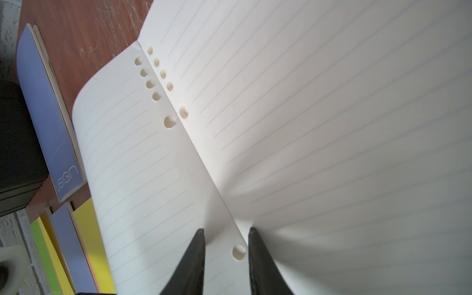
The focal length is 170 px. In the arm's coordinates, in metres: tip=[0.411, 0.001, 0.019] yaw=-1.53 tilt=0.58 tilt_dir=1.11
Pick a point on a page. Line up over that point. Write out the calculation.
Page: pixel (156, 198)
Going straight down, the gripper lands at: (235, 234)
Error right in the picture ≈ -0.051 m
Error up in the picture ≈ 0.014 m
Picture right, in the arm's axes = (cos(yaw), sin(yaw)) = (cos(-1.53), sin(-1.53)) = (0.041, -0.999)
Picture up, in the arm's axes = (-sin(yaw), cos(yaw)) = (0.999, 0.041)
Move = error right · picture right + error up · picture up = -0.051 · (0.041, -0.999) + 0.014 · (0.999, 0.041) = (0.012, 0.052) m
Goal = tip + move = (0.411, 0.001) + (0.012, 0.052) = (0.423, 0.053) m
Distance to move = √(0.012² + 0.052²) = 0.053 m
Lined up to begin with (within 0.02 m)? 0.053 ≥ 0.02, so no
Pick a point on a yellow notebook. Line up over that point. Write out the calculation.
Yellow notebook: pixel (87, 228)
Going straight down, the gripper lands at: (235, 234)
Error right in the picture ≈ -0.237 m
Error up in the picture ≈ -0.086 m, after correcting for the viewing angle (in raw pixels, the point is above the landing spot)
Picture right, in the arm's axes = (cos(yaw), sin(yaw)) = (cos(-1.53), sin(-1.53)) = (0.041, -0.999)
Picture up, in the arm's axes = (-sin(yaw), cos(yaw)) = (0.999, 0.041)
Move = error right · picture right + error up · picture up = -0.237 · (0.041, -0.999) + (-0.086) · (0.999, 0.041) = (-0.096, 0.233) m
Goal = tip + move = (0.411, 0.001) + (-0.096, 0.233) = (0.315, 0.234) m
Distance to move = √((-0.096)² + 0.233²) = 0.252 m
Lined up to begin with (within 0.02 m)? 0.252 ≥ 0.02, so no
